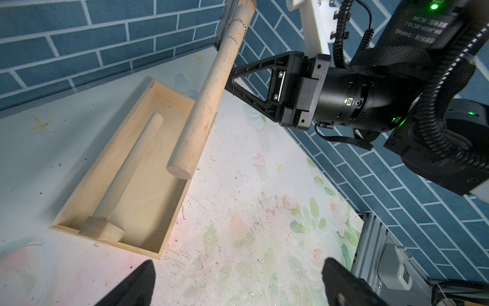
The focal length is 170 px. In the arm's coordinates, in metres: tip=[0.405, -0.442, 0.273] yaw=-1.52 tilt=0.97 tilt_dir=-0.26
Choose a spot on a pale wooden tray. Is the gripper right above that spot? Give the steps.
Pale wooden tray: pixel (111, 164)
Going straight down, the gripper lands at: (179, 253)
Error right in the image ≈ -0.138 m
Error up in the image ≈ 0.136 m
Image right, in the arm's axes = (cos(yaw), sin(yaw)) = (cos(-1.52), sin(-1.52)) = (0.051, -0.999)
Image up, in the arm's axes = (-sin(yaw), cos(yaw)) = (0.999, 0.051)
Move = error right × image right + error up × image up = -0.138 × (0.051, -0.999) + 0.136 × (0.999, 0.051) = (0.129, 0.145) m
Goal = tip + move = (0.405, -0.442) + (0.129, 0.145) = (0.534, -0.297) m
Distance to move = √(0.129² + 0.145²) = 0.194 m
Lined up (within 0.02 m)? 0.194 ≥ 0.02, so no
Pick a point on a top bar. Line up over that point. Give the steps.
Top bar: pixel (206, 92)
Going straight down, the gripper lands at: (179, 253)
Error right in the image ≈ -0.026 m, after correcting for the viewing angle (in raw pixels, the point is right of the landing spot)
Error up in the image ≈ 0.116 m
Image right, in the arm's axes = (cos(yaw), sin(yaw)) = (cos(-1.52), sin(-1.52)) = (0.051, -0.999)
Image up, in the arm's axes = (-sin(yaw), cos(yaw)) = (0.999, 0.051)
Move = error right × image right + error up × image up = -0.026 × (0.051, -0.999) + 0.116 × (0.999, 0.051) = (0.115, 0.032) m
Goal = tip + move = (0.405, -0.442) + (0.115, 0.032) = (0.520, -0.410) m
Distance to move = √(0.115² + 0.032²) = 0.119 m
Lined up before the move (within 0.02 m)? 0.119 ≥ 0.02, so no
